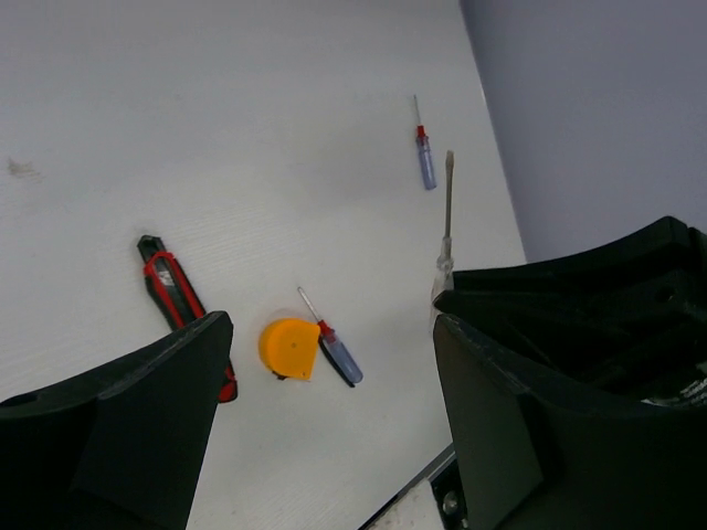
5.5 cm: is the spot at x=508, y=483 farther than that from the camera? Yes.
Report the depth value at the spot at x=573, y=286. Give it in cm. 22.3 cm.
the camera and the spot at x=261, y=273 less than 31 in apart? Yes.
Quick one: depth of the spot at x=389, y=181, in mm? 537 mm.
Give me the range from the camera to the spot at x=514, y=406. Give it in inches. 3.1 in.
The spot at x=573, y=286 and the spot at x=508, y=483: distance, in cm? 16.7 cm.
